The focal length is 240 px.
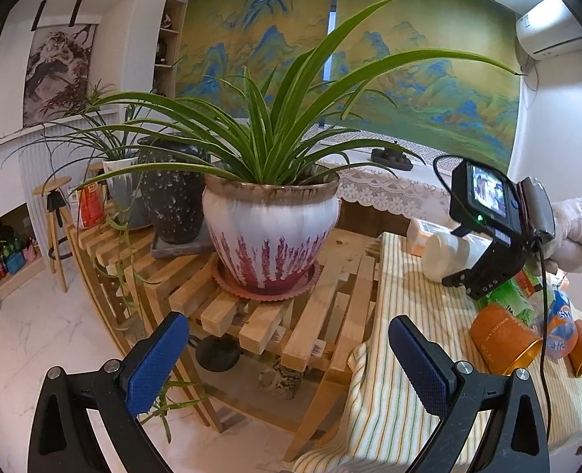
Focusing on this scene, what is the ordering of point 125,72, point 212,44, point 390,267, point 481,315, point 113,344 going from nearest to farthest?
point 481,315, point 390,267, point 113,344, point 125,72, point 212,44

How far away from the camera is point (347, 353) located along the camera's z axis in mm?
234

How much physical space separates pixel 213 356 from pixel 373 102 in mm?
1713

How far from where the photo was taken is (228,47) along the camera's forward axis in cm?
154.0

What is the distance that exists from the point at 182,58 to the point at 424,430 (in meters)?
2.70

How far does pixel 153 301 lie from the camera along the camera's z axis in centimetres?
30.7

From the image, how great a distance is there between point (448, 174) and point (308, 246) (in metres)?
1.68

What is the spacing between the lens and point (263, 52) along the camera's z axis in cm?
149.0

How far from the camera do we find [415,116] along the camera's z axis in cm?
137.0

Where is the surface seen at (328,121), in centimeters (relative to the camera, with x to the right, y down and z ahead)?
(26.9, -83.5, 159.9)

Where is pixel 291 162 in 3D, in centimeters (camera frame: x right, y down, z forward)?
(0.0, -8.4, 26.7)

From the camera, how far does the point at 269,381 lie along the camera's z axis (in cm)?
49.2

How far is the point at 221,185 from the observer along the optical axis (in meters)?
0.23

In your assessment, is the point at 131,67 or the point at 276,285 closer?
the point at 276,285

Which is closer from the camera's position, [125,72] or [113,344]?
[113,344]

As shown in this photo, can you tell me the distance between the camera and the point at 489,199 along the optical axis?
0.18 meters

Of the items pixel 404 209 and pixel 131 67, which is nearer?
pixel 404 209

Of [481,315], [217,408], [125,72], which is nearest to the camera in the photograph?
[481,315]

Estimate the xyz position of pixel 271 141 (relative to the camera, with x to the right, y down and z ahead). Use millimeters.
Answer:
(-20, -97, 235)

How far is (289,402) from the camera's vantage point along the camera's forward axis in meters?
0.50

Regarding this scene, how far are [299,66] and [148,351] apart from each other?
0.23 meters

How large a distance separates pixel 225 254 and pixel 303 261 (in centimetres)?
8.7

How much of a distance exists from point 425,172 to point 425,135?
41.4 centimetres
